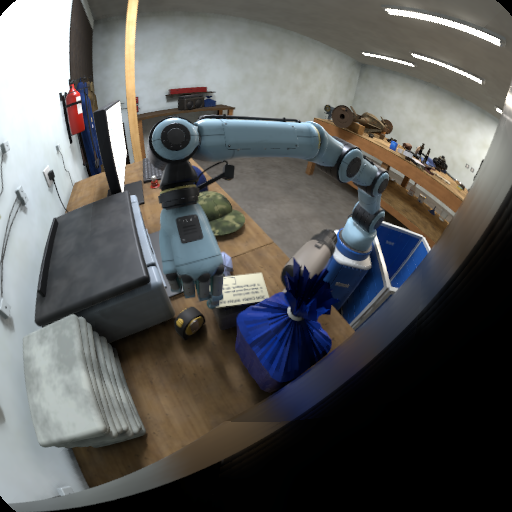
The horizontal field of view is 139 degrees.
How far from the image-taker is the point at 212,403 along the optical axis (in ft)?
1.183

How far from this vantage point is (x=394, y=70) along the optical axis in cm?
286.0

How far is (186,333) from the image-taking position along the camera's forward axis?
1.411ft

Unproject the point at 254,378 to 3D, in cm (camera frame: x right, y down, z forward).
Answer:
(-0.3, 25.9, 39.7)

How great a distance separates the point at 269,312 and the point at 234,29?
4.175 meters

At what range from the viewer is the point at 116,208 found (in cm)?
49.3

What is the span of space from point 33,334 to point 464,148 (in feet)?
19.236

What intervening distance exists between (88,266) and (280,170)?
10.308ft

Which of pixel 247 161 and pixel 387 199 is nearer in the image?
pixel 387 199

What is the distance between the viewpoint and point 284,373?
28.2 cm

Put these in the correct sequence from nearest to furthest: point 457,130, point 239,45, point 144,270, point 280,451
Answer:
point 280,451, point 144,270, point 239,45, point 457,130

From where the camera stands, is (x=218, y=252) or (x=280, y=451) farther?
(x=218, y=252)

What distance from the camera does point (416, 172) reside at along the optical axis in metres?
1.652

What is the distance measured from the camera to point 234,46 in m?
2.275

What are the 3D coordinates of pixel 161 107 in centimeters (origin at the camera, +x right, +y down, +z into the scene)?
(-149.1, -234.3, 253.1)

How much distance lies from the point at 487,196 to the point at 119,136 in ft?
3.298

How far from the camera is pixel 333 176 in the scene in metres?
0.504

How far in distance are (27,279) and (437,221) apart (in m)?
3.720

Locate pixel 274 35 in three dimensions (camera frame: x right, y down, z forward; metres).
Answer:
(0.337, -4.013, 2.333)

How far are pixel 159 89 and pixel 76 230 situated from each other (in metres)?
3.268

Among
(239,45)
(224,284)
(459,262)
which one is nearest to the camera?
(459,262)

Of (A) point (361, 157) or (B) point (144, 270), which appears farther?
(A) point (361, 157)

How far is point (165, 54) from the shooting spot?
6.249ft
